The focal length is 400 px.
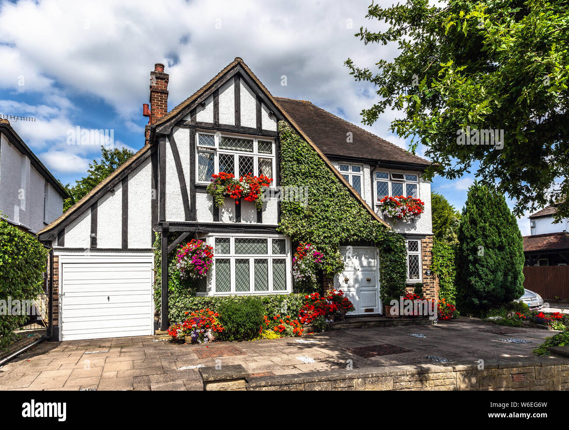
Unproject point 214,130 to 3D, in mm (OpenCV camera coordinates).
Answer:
(-2031, -2435, 11562)

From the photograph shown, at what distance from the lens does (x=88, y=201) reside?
35.1 feet

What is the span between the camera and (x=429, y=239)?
606 inches

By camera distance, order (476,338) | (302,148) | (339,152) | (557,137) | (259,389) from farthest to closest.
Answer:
(339,152), (302,148), (476,338), (557,137), (259,389)

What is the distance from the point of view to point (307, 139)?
12555 mm

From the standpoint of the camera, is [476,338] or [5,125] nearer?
[476,338]

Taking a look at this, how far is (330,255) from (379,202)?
13.4 ft

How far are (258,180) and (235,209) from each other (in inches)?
41.9

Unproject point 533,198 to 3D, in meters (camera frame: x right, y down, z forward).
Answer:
(4.95, -0.34, 7.96)

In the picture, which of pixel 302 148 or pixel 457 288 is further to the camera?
pixel 457 288

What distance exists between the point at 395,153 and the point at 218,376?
537 inches

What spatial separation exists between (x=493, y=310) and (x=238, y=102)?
11599mm

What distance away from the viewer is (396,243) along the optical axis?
13.4 m

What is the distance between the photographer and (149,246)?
37.1ft

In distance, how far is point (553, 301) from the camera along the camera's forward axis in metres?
22.9

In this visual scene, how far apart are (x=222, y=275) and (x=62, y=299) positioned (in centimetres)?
416

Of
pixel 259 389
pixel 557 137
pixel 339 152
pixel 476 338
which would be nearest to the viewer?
pixel 259 389

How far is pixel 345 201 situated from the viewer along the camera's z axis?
1272 centimetres

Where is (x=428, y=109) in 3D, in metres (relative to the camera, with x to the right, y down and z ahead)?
(3.17, -2.34, 8.82)

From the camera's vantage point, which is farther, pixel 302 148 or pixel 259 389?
pixel 302 148

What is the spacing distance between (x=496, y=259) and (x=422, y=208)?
3.25 metres

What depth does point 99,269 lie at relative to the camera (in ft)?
35.7

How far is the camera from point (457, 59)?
764cm
